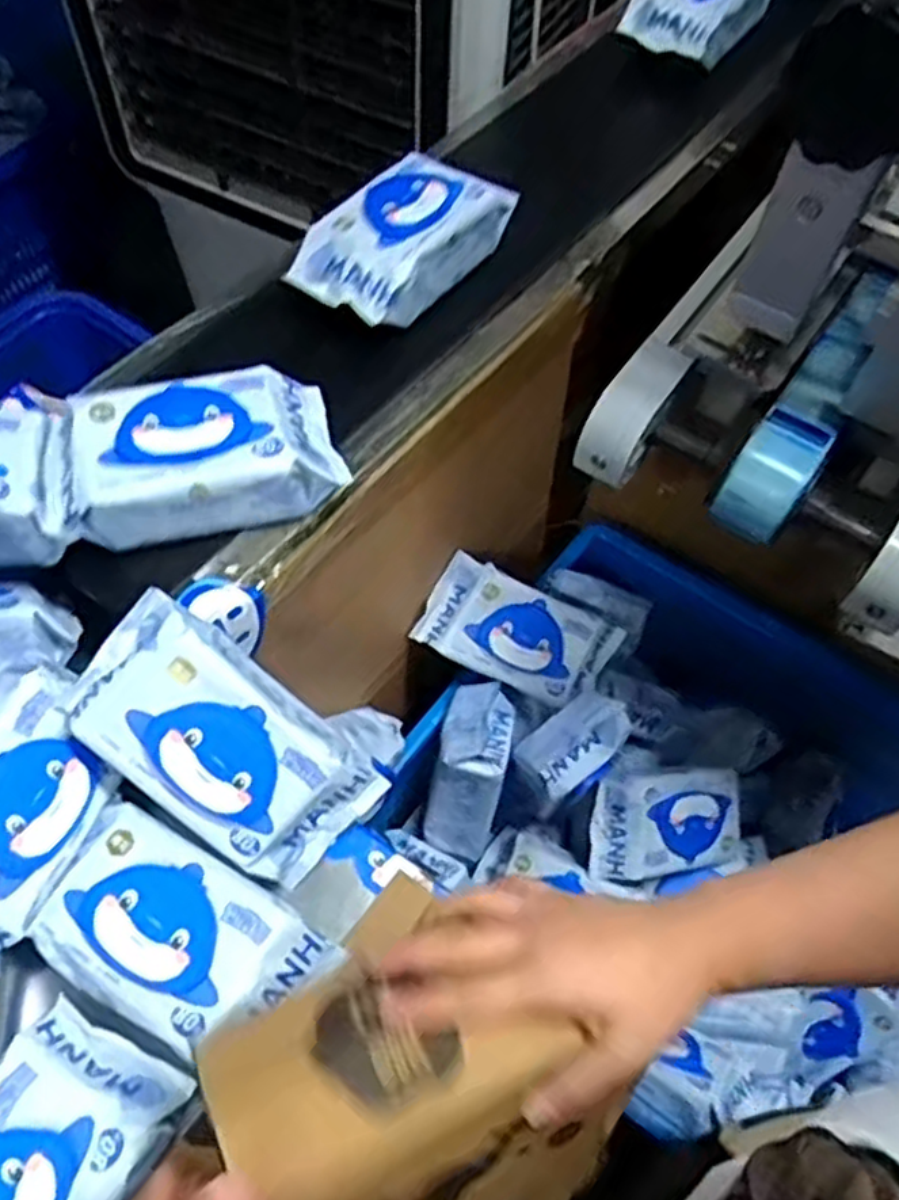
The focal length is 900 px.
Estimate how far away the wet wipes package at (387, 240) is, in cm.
83.9
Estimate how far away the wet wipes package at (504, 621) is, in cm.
100.4
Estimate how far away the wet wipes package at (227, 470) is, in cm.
68.9
